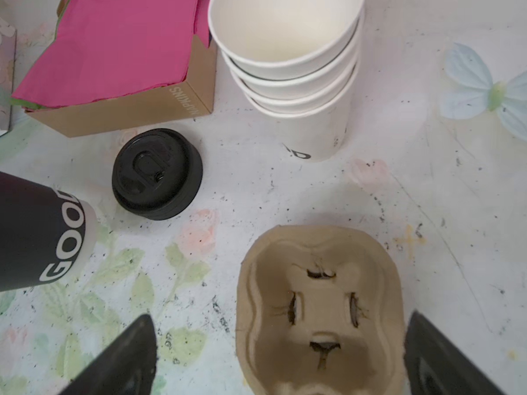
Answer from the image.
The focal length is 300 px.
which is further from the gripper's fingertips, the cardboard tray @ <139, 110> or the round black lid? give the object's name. the cardboard tray
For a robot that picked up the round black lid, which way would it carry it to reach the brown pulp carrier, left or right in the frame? right
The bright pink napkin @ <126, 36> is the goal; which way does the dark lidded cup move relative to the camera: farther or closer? farther
